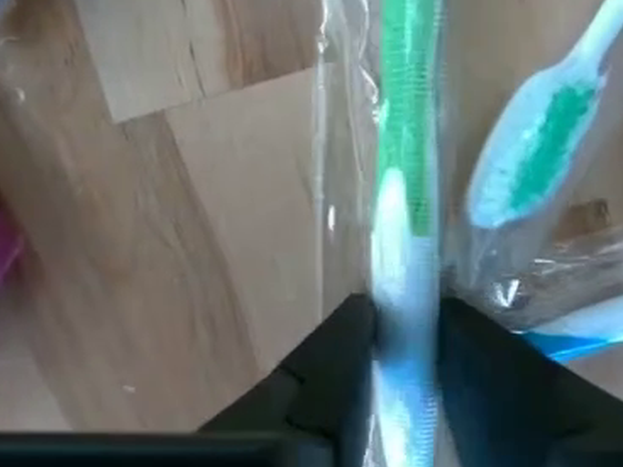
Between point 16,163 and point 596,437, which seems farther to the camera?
point 16,163

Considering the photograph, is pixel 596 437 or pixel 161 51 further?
pixel 161 51

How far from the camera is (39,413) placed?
0.104m

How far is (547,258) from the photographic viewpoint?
9.4 centimetres

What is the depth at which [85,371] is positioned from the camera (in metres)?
0.103

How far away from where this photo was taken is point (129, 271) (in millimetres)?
101

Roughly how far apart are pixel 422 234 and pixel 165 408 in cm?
5.7

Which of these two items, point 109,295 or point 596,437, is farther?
point 109,295

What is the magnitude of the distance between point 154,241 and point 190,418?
34mm

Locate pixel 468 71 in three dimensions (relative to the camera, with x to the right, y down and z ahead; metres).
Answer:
(0.027, -0.028, 0.093)

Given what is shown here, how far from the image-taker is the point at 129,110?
9.7cm

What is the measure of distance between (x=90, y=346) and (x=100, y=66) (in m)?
0.049

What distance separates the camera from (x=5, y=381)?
0.104 m

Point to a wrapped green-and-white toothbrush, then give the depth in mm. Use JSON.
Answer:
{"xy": [403, 183], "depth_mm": 89}

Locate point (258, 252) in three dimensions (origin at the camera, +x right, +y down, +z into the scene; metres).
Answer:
(-0.009, 0.004, 0.100)

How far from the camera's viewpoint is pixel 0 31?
96 millimetres

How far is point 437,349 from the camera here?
3.79 inches

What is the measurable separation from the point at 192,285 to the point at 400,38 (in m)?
0.056
